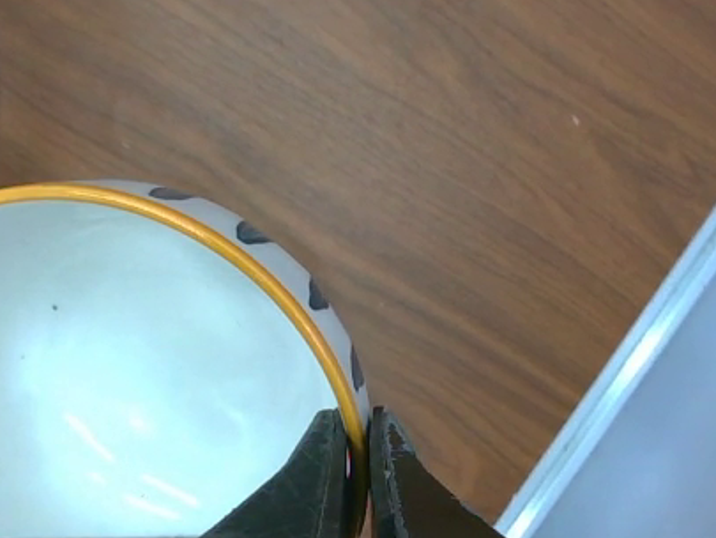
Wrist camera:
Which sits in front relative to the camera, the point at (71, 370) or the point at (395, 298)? The point at (71, 370).
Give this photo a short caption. Gripper at the rim of a bowl
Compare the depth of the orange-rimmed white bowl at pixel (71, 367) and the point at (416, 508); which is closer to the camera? The point at (416, 508).
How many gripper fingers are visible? Two
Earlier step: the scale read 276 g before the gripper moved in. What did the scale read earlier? The scale read 276 g.
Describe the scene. A pale, round dish with an orange rim and dark spots on its outside sits on a brown wood-grain surface. Dark gripper fingers are at its edge. A light grey-blue area with a pale border fills the lower right corner.
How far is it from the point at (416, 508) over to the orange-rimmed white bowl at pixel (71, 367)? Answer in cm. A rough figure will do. 12 cm.
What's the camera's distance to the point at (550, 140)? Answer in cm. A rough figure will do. 38 cm.
